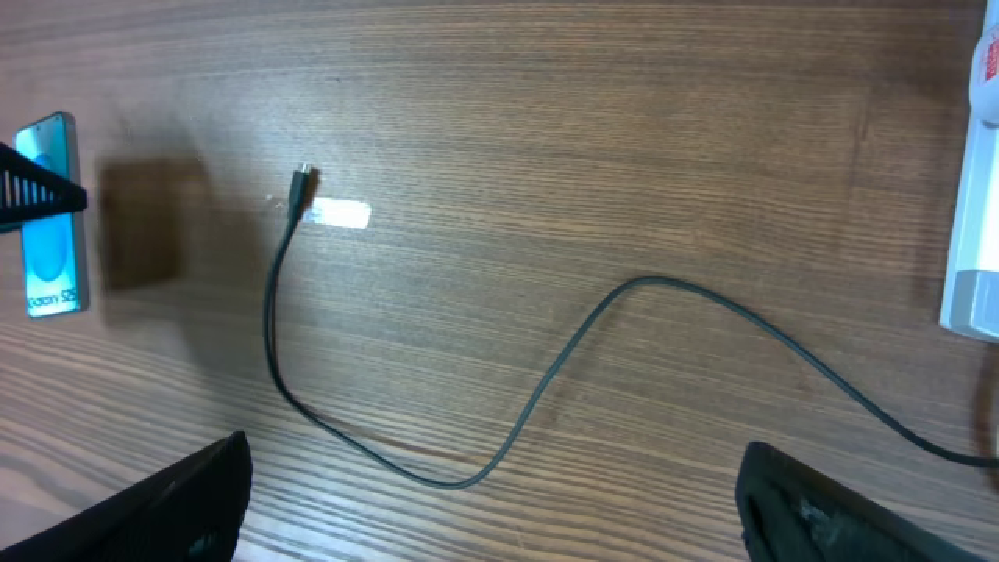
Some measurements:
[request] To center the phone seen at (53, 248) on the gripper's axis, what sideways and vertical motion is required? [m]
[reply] 0.312 metres left; 0.055 metres down
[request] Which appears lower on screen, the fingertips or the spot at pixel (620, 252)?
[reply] the fingertips
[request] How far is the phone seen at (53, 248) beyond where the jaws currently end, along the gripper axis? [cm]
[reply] 25.6 centimetres
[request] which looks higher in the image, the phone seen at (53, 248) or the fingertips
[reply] the phone seen at (53, 248)
